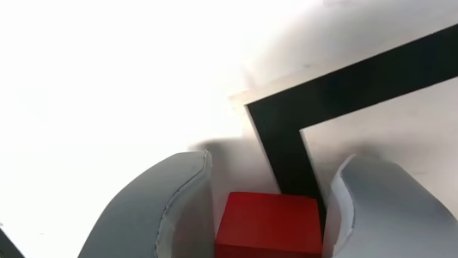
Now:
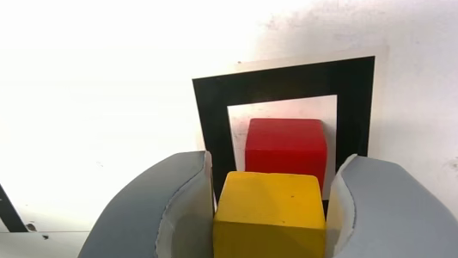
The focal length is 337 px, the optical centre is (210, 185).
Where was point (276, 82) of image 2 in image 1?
[367, 81]
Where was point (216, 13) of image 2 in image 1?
[262, 7]
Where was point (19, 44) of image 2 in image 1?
[29, 116]
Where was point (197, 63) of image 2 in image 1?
[248, 82]
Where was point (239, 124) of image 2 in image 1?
[322, 150]
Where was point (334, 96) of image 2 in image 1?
out of view
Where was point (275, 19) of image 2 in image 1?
out of view
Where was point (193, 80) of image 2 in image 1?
[248, 106]
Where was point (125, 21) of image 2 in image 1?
[145, 52]
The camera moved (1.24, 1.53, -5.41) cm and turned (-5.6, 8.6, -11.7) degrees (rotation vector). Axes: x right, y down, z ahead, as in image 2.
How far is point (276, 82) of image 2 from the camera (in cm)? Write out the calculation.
Same point in image 1: (367, 81)
Lens distortion: small
Without the rotation = (367, 81) rotated by (5.6, -8.6, 11.7) degrees = (333, 80)
Disparity in x = 333 - 276 = 57 px
Pixels from centre = 333 - 210 = 123 px
Depth = (focal length * move right - pixels from centre * move ahead) / disparity = (337 * 1.24 - 123 * (-5.41)) / 57 = (417.88 - (-665.43)) / 57 = 1083.31 / 57 = 19.0 cm
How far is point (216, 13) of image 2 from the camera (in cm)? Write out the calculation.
Same point in image 1: (262, 7)
Lens distortion: small
Without the rotation = (262, 7) rotated by (5.6, -8.6, 11.7) degrees = (252, -23)
Disparity in x = 252 - 216 = 36 px
Pixels from centre = 252 - 210 = 42 px
Depth = (focal length * move right - pixels from centre * move ahead) / disparity = (337 * 1.24 - 42 * (-5.41)) / 36 = (417.88 - (-227.22)) / 36 = 645.1 / 36 = 17.9 cm
